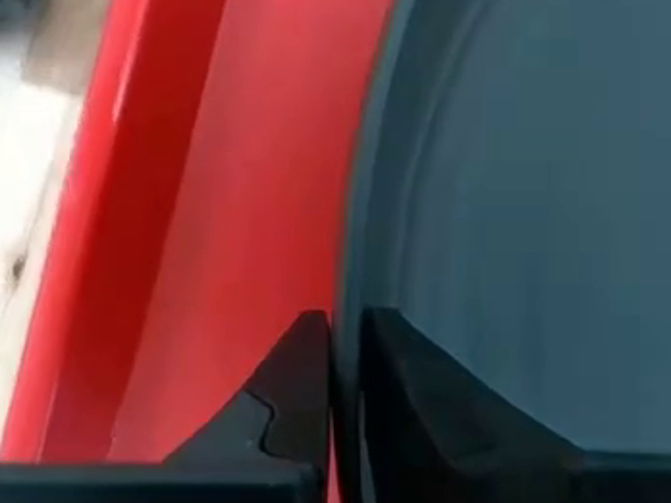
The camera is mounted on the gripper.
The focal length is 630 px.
Tell me the distance between the spot at pixel [538, 89] and the spot at pixel [668, 83]. (in meters) No need to be exact. Number only.

0.03

In terms of distance from the camera, does the spot at pixel [565, 423] exceed the spot at pixel [247, 255]? Yes or no?

No

Which has the larger depth value, the spot at pixel [490, 91] or the spot at pixel [26, 8]?

spot at pixel [26, 8]

How much distance separates the camera from the spot at pixel [556, 336]? (in meters) No need to be exact. Number only.

0.13

What is the distance between the camera and the spot at pixel [538, 89]? (in meters) No need to be exact. Number only.

0.12

What's the range from the camera to the spot at pixel [668, 83]? (in meters) No need to be exact. Number only.

0.13

